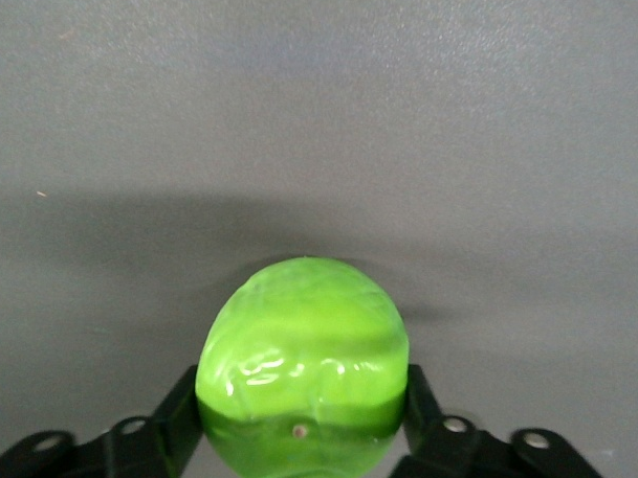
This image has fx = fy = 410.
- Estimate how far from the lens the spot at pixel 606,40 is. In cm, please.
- The z-distance from the camera to the spot at pixel 606,40 is 15.2 centimetres.
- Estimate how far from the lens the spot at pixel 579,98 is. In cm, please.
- The z-distance from the camera to the spot at pixel 579,98 is 15.7 centimetres.
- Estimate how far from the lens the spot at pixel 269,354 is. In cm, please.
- The z-distance from the camera to the spot at pixel 269,354 is 12.2 centimetres.
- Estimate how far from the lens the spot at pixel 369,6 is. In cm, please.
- The z-distance from the camera to the spot at pixel 369,6 is 15.0 centimetres.
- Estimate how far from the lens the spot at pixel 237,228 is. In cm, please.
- The z-distance from the camera to the spot at pixel 237,228 is 17.2 centimetres.
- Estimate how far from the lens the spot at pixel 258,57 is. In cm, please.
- The z-distance from the camera to the spot at pixel 258,57 is 15.5 centimetres.
